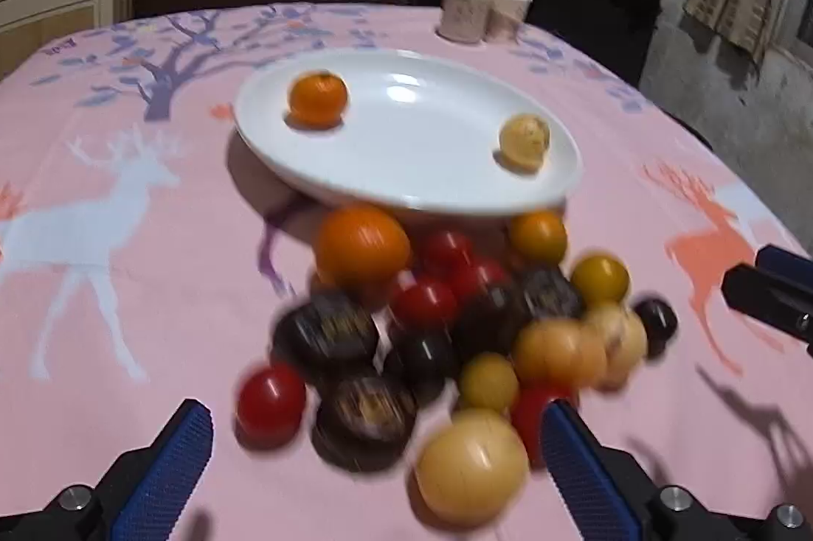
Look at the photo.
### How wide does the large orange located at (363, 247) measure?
4.5 cm

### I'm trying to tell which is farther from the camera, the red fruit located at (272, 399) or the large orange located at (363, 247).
the large orange

